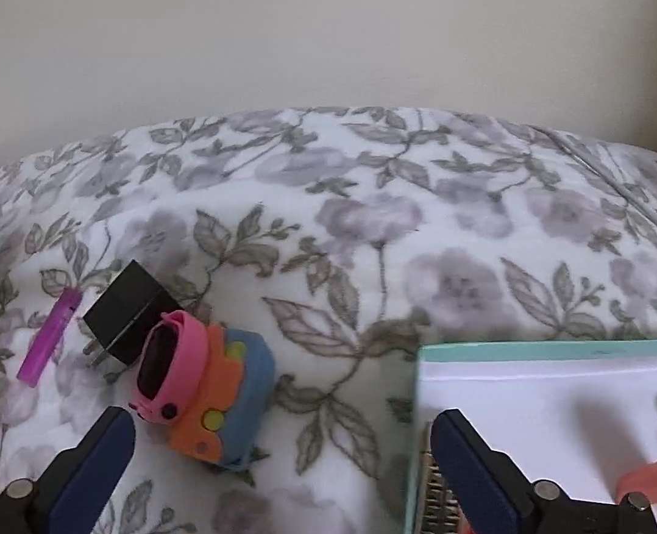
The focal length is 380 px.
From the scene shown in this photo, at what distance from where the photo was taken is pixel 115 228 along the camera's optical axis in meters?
0.274

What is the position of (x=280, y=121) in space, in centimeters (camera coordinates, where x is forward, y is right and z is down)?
(34.2, -4.3, -14.1)

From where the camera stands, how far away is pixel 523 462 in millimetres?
148

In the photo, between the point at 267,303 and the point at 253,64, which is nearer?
the point at 267,303

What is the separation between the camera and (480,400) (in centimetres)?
17.0

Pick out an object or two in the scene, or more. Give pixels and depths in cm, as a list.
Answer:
- lighter (50, 339): 20.7 cm
- adapter (124, 317): 18.9 cm
- teal-rimmed white box (559, 391): 16.8 cm

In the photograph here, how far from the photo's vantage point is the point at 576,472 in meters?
0.140

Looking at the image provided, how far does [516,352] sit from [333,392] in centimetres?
9.4

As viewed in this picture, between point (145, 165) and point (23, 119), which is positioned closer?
point (145, 165)

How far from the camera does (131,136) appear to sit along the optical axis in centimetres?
37.2

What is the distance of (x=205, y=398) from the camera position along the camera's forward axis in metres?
0.164

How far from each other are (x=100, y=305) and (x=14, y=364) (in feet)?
0.349

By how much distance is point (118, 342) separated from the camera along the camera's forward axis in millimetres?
184

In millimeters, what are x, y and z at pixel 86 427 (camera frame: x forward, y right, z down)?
(174, -142, 94)

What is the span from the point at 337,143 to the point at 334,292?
15.1 cm

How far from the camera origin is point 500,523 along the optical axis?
0.063 meters

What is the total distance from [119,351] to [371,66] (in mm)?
324
